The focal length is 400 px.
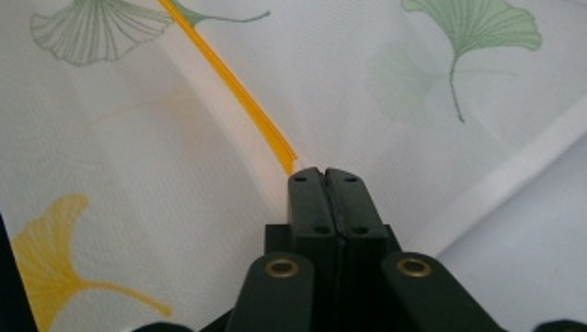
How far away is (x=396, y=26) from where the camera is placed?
7.38 inches

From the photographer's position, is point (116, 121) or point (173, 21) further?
point (173, 21)

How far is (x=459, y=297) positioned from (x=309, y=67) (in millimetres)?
135

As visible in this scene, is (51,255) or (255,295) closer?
(255,295)

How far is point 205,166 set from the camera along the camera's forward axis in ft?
0.53

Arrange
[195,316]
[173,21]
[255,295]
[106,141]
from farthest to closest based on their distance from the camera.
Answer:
[173,21], [106,141], [195,316], [255,295]

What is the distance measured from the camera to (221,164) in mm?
160

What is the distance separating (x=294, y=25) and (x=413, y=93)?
66 mm

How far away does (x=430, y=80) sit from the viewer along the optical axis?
168mm

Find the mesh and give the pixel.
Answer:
[173, 230]

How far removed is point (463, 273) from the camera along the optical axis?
0.14 m

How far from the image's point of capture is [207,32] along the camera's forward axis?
0.19 meters

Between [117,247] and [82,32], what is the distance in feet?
0.37

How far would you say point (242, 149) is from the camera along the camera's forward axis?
0.16 m

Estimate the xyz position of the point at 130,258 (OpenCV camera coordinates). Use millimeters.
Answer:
(-57, 33, 140)

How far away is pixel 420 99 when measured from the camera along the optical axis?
0.17m

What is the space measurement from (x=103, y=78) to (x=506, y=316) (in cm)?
18.6

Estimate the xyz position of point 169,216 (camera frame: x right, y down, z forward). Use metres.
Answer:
(-0.046, 0.019, 0.150)
